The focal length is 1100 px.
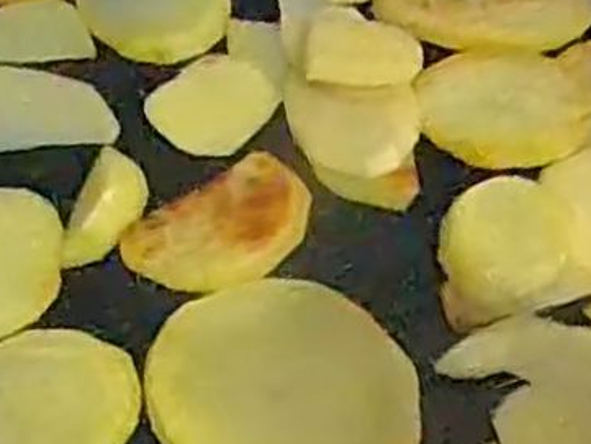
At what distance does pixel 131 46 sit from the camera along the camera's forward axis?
14.43 inches

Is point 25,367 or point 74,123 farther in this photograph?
point 74,123

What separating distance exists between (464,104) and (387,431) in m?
0.114

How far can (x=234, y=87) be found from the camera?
35.1 centimetres

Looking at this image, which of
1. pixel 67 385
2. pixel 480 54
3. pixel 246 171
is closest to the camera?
pixel 67 385

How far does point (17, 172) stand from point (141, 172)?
0.036 metres

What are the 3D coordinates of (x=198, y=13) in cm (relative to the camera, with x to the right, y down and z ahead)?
(-3.3, -7.0, 37.5)

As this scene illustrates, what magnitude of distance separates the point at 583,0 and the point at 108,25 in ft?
0.531

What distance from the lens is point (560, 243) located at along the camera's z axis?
31.5 cm

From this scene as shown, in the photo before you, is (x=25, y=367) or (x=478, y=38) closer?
(x=25, y=367)

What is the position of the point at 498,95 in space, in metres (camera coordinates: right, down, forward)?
(0.065, -0.040, 0.350)

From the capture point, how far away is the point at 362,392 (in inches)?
11.44

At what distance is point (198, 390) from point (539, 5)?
7.19 inches

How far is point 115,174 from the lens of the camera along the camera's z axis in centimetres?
33.3

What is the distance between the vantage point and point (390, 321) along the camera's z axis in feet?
0.993

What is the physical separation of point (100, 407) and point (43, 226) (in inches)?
2.34

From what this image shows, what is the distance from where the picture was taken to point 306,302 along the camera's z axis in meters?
0.304

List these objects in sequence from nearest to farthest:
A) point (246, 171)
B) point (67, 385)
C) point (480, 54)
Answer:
point (67, 385) → point (246, 171) → point (480, 54)

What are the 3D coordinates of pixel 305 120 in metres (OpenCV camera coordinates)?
(0.003, -0.031, 0.340)

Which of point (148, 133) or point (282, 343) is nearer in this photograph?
point (282, 343)

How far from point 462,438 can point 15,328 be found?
123 mm

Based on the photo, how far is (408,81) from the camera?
1.146 ft

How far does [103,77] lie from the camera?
0.358m
